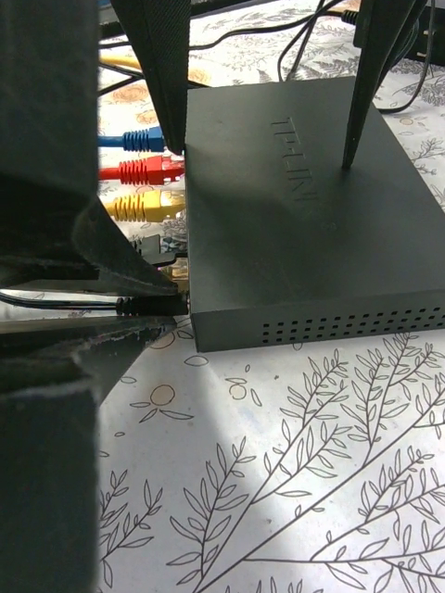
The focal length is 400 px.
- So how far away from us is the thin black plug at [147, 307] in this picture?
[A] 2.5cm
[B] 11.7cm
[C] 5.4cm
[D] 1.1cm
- B
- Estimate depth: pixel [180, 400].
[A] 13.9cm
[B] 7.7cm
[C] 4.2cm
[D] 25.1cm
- A
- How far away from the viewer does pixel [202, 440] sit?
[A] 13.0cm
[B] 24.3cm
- A
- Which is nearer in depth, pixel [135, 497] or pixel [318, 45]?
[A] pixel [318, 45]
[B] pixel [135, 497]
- B
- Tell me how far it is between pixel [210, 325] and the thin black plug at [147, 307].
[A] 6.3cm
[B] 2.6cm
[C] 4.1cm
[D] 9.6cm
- B
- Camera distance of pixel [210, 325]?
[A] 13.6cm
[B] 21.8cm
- A
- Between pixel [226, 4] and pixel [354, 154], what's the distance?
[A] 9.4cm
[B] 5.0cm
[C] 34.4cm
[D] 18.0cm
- C
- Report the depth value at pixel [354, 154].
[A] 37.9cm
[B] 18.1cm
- B
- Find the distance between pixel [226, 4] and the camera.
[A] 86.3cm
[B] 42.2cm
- B
